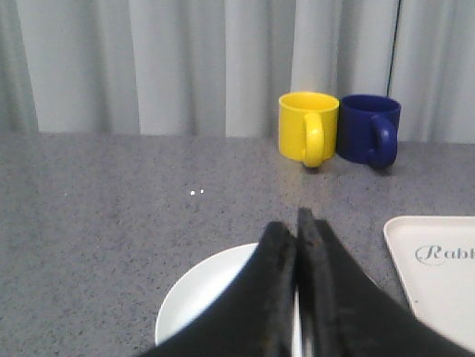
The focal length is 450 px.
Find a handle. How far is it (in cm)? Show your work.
Position in the image: (314, 128)
Edge pixels: (313, 113), (313, 167)
Size in the image = 167 - 113 = 54 px
Actual size: about 7.3 cm
Depth = focal length * actual size / size in the image = 450 * 7.3 / 54 = 60.8 cm
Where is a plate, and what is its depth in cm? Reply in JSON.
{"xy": [203, 284], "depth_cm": 40.2}
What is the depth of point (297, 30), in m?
0.665
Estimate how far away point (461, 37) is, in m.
0.678
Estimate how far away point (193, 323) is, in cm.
7.2
